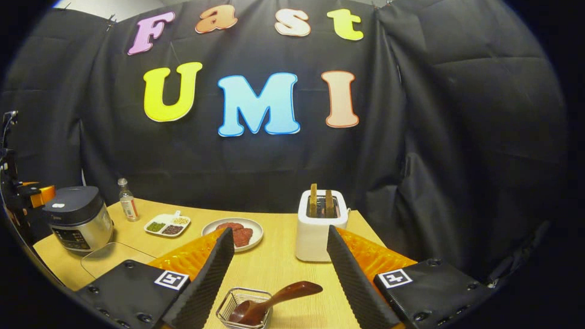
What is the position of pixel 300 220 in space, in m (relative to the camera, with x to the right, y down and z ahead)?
(0.021, 0.152, 0.448)

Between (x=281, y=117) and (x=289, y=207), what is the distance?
0.502m

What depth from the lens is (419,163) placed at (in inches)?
30.86

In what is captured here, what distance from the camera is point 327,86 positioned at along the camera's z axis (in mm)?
896

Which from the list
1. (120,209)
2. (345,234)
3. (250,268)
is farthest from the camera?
(120,209)

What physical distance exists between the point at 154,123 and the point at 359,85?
1089 mm

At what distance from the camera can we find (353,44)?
2.891ft

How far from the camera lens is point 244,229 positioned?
2.035 ft

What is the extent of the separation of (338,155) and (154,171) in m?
0.945

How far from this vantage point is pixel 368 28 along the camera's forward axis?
870mm

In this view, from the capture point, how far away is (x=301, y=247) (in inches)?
18.18

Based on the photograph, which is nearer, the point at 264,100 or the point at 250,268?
the point at 250,268

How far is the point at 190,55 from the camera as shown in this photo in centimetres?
74.4

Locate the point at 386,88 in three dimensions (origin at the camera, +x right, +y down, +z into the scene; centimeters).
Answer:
(52.4, -45.6, 89.1)

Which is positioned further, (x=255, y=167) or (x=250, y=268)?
(x=255, y=167)

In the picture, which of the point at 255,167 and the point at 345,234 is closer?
the point at 345,234

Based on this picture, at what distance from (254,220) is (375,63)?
109.7 centimetres

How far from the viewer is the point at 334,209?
48.2cm

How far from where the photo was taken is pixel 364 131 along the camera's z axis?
0.946m

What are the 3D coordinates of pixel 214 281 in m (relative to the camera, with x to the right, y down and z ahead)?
(-0.042, 0.077, 0.085)

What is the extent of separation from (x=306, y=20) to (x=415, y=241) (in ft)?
4.703

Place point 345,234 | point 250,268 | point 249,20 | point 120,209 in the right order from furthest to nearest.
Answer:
point 249,20 > point 120,209 > point 250,268 > point 345,234

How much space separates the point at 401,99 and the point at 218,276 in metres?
1.101
